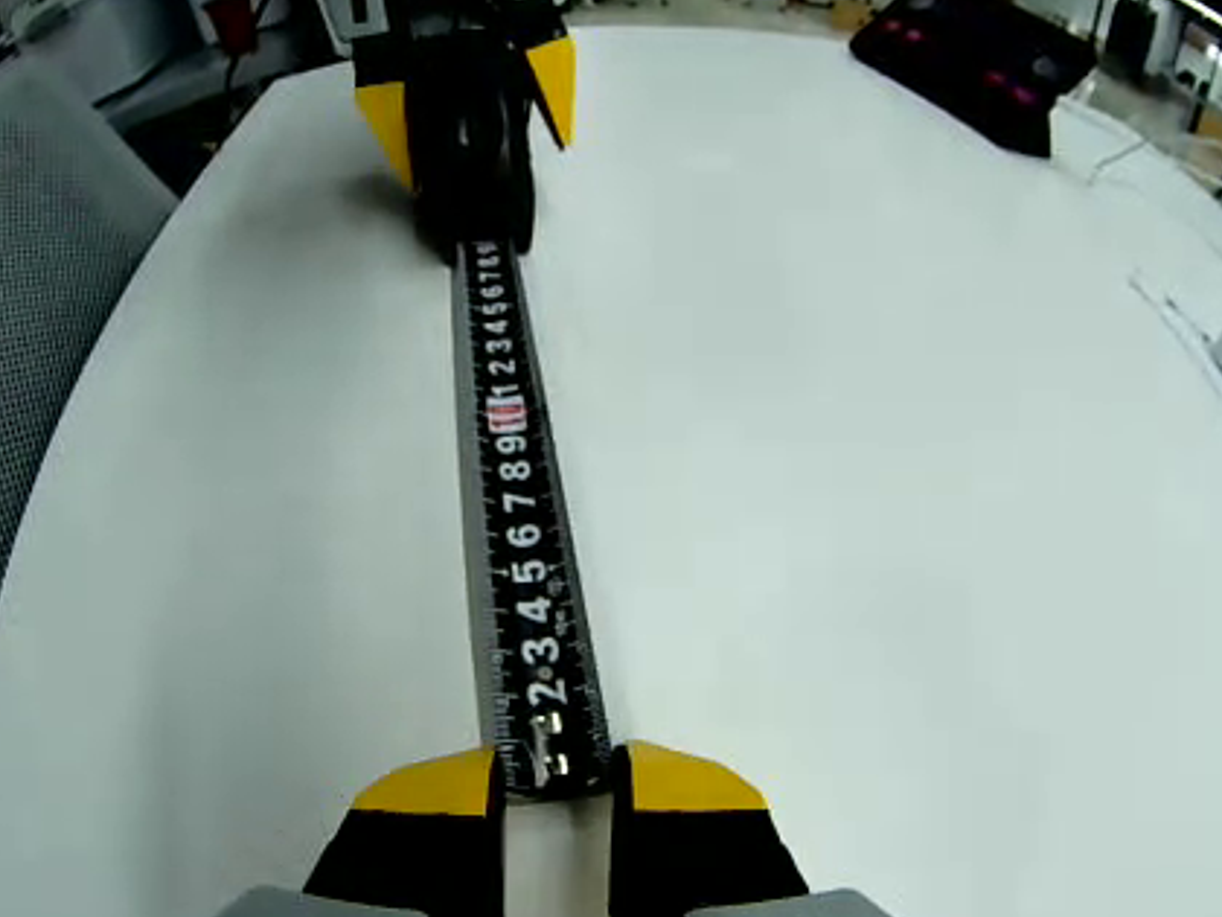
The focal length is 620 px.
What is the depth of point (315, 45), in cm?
97.2
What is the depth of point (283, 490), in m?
0.17
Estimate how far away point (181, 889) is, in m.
0.10
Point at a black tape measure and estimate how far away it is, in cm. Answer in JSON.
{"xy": [548, 729], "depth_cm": 12.0}
